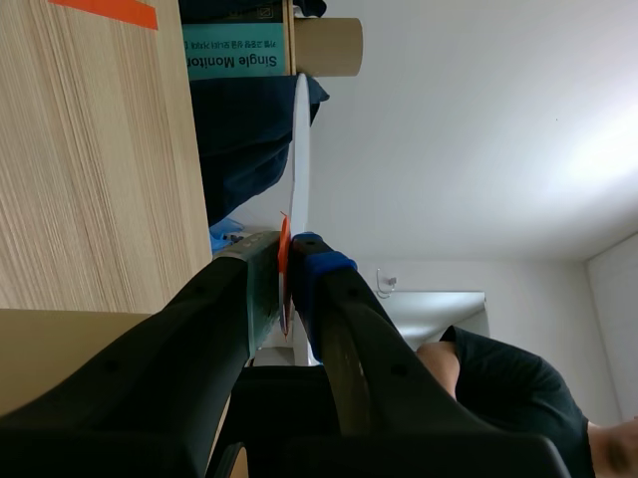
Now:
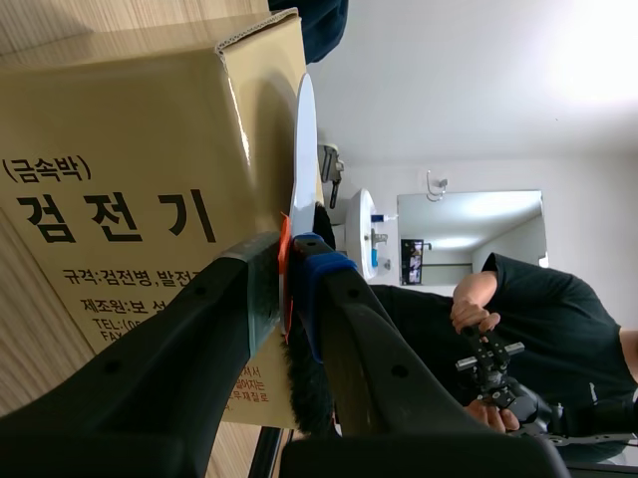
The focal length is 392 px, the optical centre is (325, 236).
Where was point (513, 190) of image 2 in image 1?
[459, 290]
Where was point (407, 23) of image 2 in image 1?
[355, 142]
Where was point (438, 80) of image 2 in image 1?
[385, 190]
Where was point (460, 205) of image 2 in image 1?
[408, 301]
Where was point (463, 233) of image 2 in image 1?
[411, 324]
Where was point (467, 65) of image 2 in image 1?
[411, 179]
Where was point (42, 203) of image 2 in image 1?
out of view
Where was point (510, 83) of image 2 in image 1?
[451, 197]
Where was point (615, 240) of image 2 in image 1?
[554, 343]
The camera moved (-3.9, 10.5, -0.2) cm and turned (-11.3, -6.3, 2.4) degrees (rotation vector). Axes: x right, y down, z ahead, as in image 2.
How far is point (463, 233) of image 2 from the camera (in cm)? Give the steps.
Same point in image 1: (411, 324)
Lens distortion: small
With the camera's turn undone = (411, 324) rotated by (11.3, 6.3, -2.4) degrees = (457, 242)
Shift in y = 242 - 233 = 9 px, too small to triangulate
Depth: about 290.8 cm
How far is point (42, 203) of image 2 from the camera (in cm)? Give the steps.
Same point in image 1: out of view, so can't triangulate
Depth: about 13.8 cm
